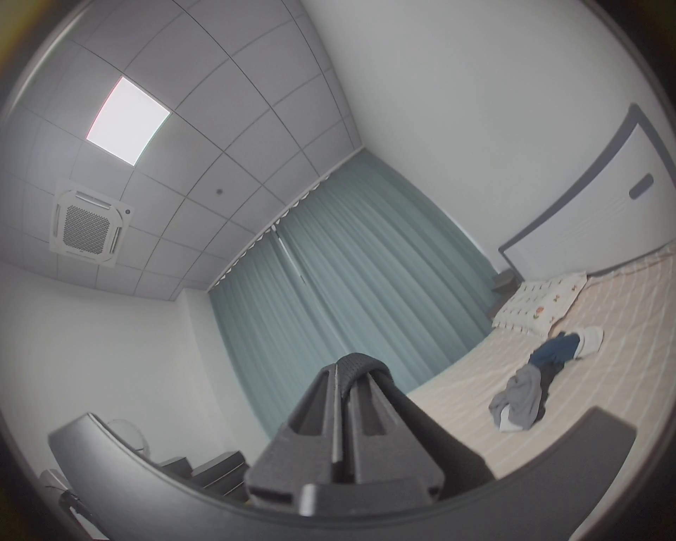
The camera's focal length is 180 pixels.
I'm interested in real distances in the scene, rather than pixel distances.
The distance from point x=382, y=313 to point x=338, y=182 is 1.72 meters.
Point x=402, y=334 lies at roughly 1.64 meters from the camera.
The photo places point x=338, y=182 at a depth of 2.26 meters.
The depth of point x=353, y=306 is 1.86 meters.
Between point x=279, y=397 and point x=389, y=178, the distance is 3.00 meters.
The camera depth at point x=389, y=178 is 2.02 meters.
